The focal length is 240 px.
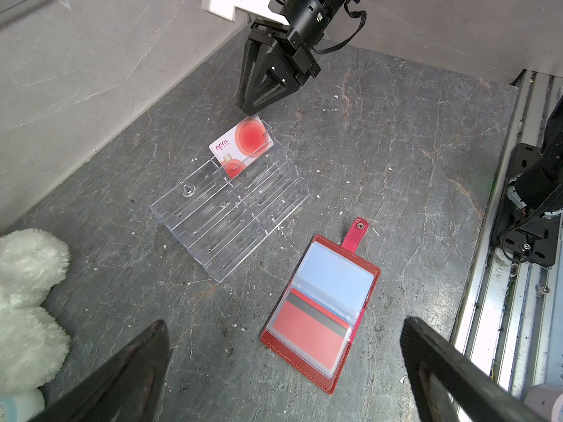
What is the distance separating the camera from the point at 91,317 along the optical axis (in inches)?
14.19

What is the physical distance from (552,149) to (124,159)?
691 millimetres

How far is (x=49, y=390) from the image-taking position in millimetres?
325

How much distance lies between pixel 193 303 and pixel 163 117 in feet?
1.33

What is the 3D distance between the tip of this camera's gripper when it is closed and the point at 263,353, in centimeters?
25.0

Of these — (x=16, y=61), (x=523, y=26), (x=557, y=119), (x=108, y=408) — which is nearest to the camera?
(x=108, y=408)

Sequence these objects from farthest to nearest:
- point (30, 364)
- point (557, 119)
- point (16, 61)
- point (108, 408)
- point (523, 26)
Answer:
point (523, 26) > point (16, 61) > point (30, 364) > point (557, 119) > point (108, 408)

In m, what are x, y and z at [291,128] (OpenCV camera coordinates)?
(0.022, -0.162, 0.482)

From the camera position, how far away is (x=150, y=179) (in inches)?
18.36

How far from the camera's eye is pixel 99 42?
0.47 metres

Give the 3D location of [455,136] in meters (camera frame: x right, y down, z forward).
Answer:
(0.324, -0.131, 0.426)

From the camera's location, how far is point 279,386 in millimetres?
295

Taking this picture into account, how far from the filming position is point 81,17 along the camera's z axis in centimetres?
42.9

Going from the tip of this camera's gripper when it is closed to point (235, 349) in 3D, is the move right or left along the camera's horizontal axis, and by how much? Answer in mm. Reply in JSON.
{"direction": "left", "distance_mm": 61}

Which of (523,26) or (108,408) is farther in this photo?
(523,26)

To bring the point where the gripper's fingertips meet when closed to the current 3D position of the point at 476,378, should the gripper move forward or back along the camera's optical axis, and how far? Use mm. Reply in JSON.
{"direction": "back", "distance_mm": 33}

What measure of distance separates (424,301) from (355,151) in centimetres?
25.5

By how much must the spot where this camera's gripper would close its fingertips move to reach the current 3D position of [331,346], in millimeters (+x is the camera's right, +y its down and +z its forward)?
(60, 109, 201)

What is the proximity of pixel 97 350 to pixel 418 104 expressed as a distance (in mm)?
671

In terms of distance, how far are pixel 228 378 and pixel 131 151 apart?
45.3 centimetres

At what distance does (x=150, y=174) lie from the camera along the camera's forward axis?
0.47 metres

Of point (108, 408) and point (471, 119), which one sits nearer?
point (108, 408)

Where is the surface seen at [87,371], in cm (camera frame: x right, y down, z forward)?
(-25.8, 19.9, 33.0)

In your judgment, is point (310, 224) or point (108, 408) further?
point (310, 224)

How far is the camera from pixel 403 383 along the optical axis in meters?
0.28

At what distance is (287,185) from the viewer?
418 millimetres

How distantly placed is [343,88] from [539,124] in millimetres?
367
